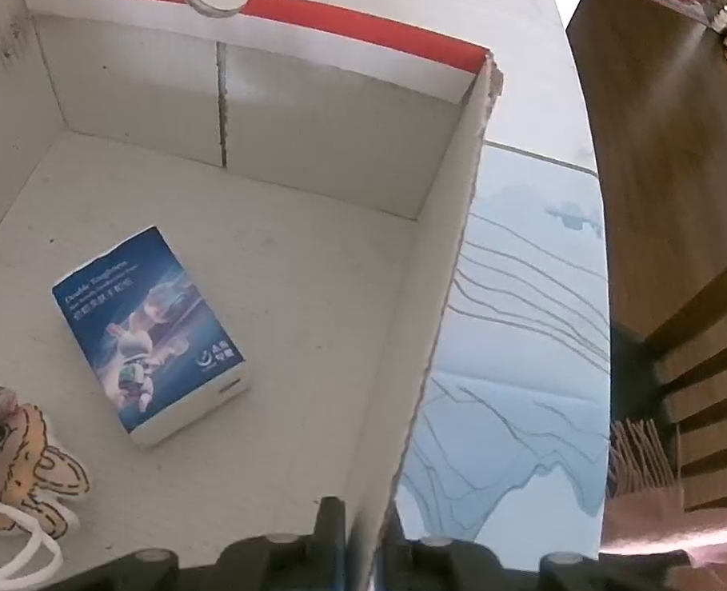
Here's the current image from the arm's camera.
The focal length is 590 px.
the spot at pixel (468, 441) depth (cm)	24.5
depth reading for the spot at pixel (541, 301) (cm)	29.0
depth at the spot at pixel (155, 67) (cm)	24.4
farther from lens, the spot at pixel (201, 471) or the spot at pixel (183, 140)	spot at pixel (183, 140)
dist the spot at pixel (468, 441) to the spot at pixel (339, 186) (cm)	12.7
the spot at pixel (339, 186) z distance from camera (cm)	27.7
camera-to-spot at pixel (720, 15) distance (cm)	208.2
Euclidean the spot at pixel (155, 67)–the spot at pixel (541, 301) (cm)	20.9
